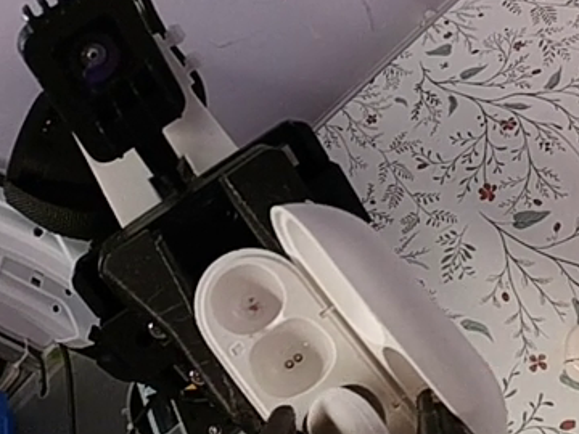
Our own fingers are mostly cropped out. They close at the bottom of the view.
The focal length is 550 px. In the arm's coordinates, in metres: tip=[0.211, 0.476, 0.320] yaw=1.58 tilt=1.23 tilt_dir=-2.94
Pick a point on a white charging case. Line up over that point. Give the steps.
White charging case: at (338, 314)
Where the gripper would land: (359, 426)
Offset right in the picture ~ 0.000 m
Offset up in the picture ~ 0.020 m
Picture right, in the arm's axes = (cos(yaw), sin(yaw)) = (cos(1.58), sin(1.58)) = (-0.009, 1.000)
Picture up, in the arm's axes = (-sin(yaw), cos(yaw)) = (-1.000, -0.009)
Move = offset right * picture right + offset up * picture up = 0.000 * (-0.009, 1.000) + 0.020 * (-1.000, -0.009) = (-0.020, 0.000) m
Target = tip + move = (0.211, 0.476) + (-0.020, 0.000) = (0.191, 0.476) m
Length of the move = sqrt((-0.020)**2 + 0.000**2) = 0.02000 m
Lined up to begin with (within 0.02 m)? 0.02000 >= 0.02, so no
